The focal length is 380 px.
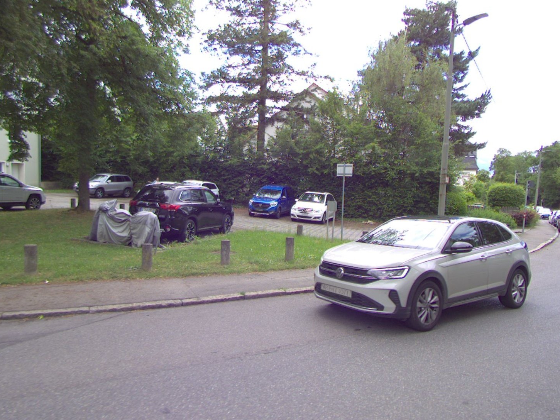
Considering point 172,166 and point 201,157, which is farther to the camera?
point 172,166

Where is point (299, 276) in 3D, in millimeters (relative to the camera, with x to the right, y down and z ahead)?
(392, 1338, 7995)

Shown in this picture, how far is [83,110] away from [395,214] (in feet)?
51.3

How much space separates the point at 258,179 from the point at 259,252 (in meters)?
16.3

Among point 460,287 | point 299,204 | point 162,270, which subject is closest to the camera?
point 460,287

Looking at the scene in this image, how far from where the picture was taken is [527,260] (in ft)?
22.6

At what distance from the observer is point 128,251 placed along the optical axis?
8833mm

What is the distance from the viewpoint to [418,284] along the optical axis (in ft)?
17.0

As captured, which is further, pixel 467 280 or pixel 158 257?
pixel 158 257

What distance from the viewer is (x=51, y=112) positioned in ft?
40.1

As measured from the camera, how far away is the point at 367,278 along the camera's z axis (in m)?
5.58

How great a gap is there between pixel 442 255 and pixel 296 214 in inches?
567

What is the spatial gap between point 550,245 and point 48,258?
63.0 feet

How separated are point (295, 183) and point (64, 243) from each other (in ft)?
55.1

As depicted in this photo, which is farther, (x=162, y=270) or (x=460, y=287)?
(x=162, y=270)

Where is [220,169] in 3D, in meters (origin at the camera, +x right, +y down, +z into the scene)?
(-4.11, -2.69, 26.11)

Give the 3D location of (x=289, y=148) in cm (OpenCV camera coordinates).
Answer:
(57, -371, 2384)

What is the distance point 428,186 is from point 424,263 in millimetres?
17804

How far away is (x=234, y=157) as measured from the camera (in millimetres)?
24812

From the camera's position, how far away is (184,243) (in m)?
10.5

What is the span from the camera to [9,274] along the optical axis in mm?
6311

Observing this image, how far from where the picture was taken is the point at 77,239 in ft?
32.6

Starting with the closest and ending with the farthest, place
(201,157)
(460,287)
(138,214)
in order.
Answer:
(460,287), (138,214), (201,157)
